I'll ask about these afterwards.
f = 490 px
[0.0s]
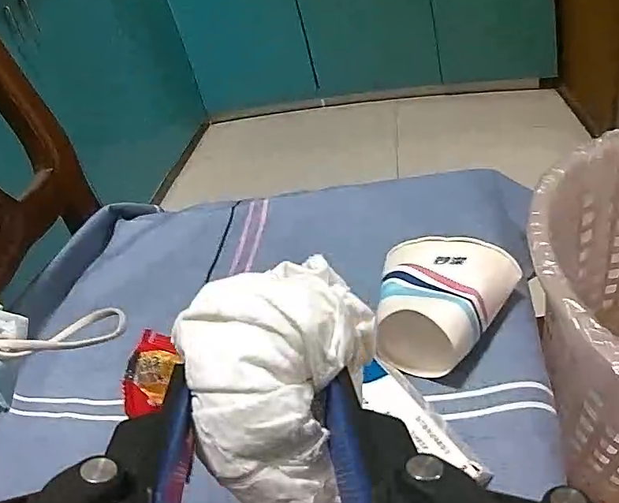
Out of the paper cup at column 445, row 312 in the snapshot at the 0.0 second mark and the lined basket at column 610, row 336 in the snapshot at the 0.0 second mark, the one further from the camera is the paper cup.
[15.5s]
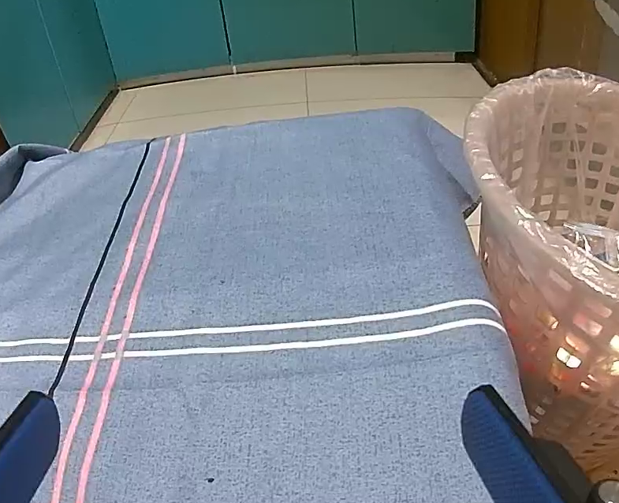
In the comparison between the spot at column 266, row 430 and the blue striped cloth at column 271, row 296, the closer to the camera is the spot at column 266, row 430.
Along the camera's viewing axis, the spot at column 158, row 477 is 20 centimeters out.
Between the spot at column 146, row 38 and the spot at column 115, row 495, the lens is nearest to the spot at column 115, row 495.
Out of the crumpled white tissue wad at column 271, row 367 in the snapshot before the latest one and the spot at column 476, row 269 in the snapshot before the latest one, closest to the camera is the crumpled white tissue wad at column 271, row 367 in the snapshot before the latest one.
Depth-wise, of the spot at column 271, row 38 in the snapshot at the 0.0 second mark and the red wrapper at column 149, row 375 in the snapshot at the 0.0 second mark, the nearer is the red wrapper at column 149, row 375 in the snapshot at the 0.0 second mark.
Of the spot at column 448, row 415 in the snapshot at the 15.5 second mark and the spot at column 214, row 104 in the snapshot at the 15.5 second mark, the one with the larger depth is the spot at column 214, row 104 in the snapshot at the 15.5 second mark.
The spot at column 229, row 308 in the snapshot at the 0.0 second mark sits 11 centimeters from the camera.
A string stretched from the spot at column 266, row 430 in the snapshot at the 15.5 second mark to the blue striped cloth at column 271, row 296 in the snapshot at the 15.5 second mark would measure 8 centimeters.
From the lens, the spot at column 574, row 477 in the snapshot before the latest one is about 30 centimeters away.
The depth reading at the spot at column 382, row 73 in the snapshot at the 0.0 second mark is 152 centimeters.
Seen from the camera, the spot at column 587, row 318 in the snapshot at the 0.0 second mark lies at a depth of 21 centimeters.
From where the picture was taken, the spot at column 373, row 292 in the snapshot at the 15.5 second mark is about 27 centimeters away.
